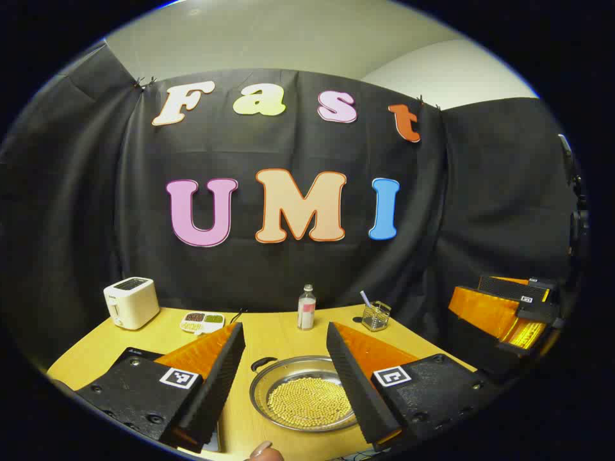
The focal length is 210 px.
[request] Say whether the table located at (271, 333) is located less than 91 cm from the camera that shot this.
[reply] yes
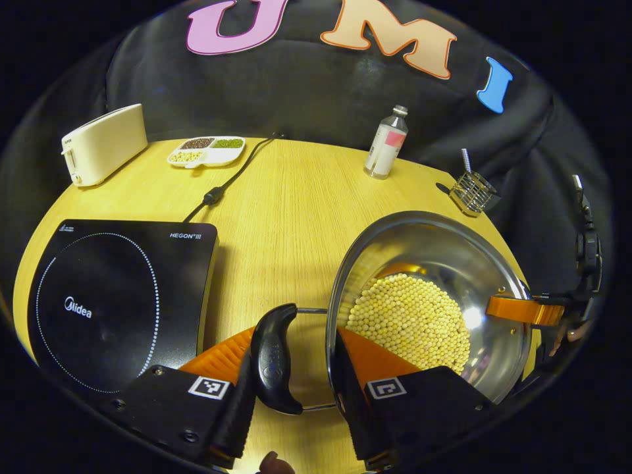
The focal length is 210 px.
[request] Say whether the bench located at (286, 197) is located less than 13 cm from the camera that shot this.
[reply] no
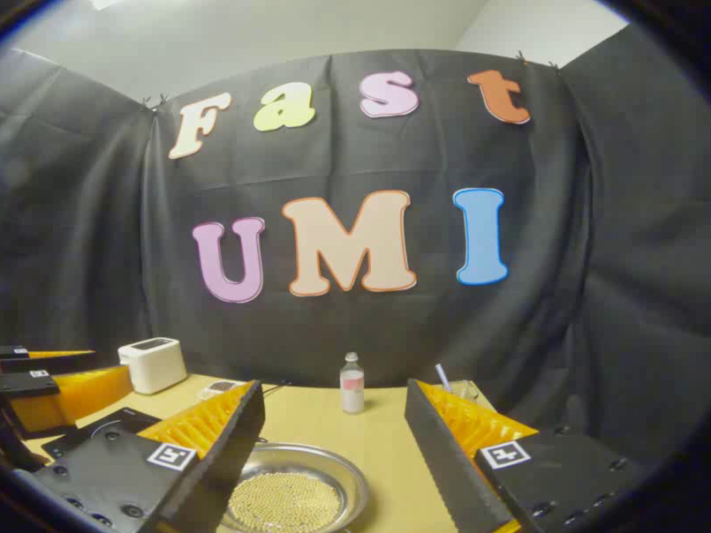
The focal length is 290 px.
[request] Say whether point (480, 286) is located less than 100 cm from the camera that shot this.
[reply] yes
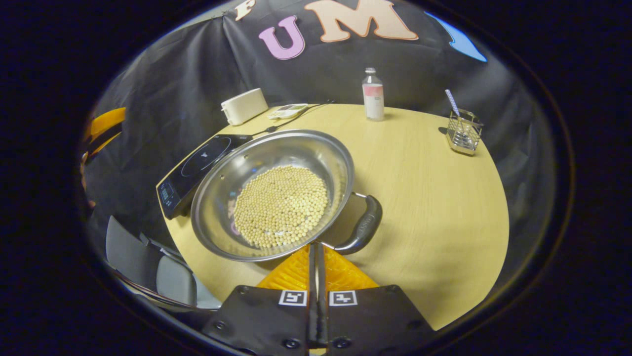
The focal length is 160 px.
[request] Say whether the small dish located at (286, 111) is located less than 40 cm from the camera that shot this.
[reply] no
